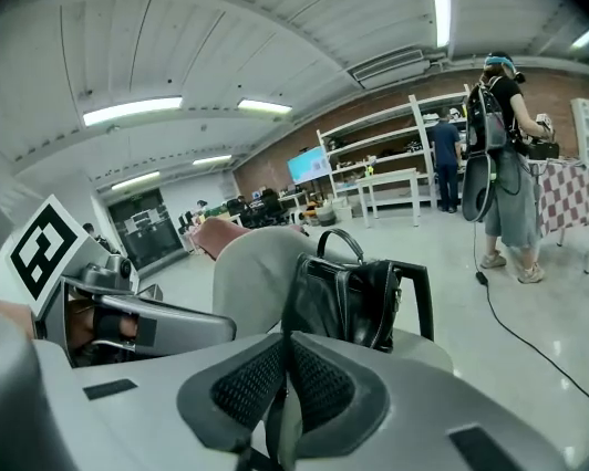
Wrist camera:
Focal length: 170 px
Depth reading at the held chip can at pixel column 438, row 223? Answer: not in view
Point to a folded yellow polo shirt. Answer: folded yellow polo shirt not visible
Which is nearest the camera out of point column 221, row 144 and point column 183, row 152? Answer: point column 183, row 152
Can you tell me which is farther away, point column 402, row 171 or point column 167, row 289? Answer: point column 167, row 289
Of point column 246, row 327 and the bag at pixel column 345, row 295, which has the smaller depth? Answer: the bag at pixel column 345, row 295
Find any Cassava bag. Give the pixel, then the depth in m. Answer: not in view
